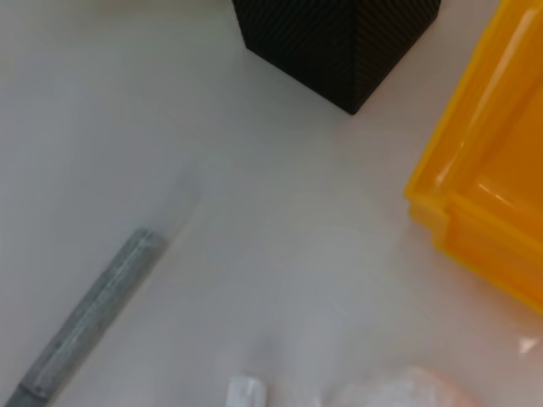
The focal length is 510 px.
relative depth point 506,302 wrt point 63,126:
-58 mm
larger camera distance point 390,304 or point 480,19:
point 480,19
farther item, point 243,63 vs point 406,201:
point 243,63
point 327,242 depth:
227 mm
